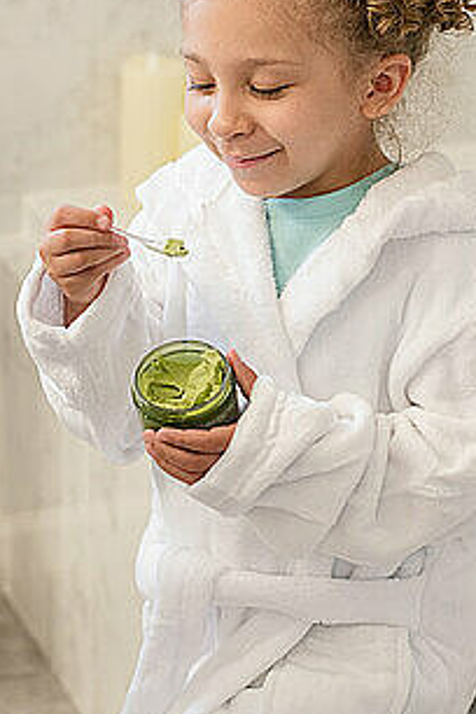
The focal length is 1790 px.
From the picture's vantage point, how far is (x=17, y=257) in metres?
2.16

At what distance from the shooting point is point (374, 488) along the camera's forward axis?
1.19 metres

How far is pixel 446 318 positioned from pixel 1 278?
41.8 inches

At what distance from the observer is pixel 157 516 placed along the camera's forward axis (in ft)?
4.60

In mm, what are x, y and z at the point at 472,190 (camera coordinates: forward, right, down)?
(1299, 171, -122)

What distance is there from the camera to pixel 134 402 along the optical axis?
4.24 ft

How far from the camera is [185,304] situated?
1.38 meters

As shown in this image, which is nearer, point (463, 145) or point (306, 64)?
point (306, 64)

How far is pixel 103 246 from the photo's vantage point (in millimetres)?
1229

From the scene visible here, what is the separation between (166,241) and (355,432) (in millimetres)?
253

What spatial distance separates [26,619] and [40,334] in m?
1.11

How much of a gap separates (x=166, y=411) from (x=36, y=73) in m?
1.11

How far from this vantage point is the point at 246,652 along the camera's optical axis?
132 cm

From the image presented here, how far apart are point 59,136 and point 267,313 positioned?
0.99m

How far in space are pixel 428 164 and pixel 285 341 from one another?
0.55ft

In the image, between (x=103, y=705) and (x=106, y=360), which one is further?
(x=103, y=705)

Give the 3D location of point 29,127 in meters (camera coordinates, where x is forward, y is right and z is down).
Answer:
(2.20, -0.26, -0.28)

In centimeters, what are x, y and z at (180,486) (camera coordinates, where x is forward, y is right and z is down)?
(134, -4, 10)

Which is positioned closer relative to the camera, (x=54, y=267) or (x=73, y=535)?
(x=54, y=267)

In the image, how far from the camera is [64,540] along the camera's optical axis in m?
2.12

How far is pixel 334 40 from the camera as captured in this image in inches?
47.3
